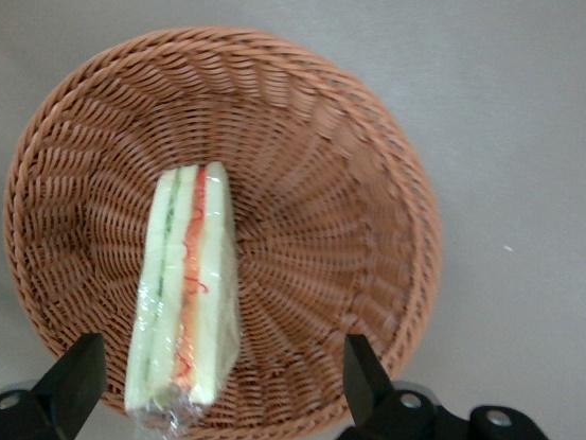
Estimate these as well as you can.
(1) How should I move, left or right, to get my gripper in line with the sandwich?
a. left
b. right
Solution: a
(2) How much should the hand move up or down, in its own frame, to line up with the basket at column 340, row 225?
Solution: up 1.8 cm
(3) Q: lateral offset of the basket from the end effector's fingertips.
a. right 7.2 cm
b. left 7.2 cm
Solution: a
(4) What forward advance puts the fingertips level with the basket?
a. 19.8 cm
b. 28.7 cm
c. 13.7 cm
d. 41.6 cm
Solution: c
